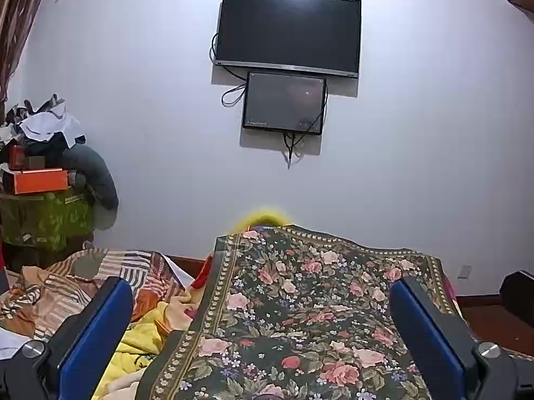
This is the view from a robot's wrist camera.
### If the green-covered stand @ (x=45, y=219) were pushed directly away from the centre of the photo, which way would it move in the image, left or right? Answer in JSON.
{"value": "left"}

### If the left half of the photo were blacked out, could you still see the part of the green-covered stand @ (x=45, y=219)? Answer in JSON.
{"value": "no"}

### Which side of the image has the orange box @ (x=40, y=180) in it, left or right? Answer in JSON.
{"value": "left"}

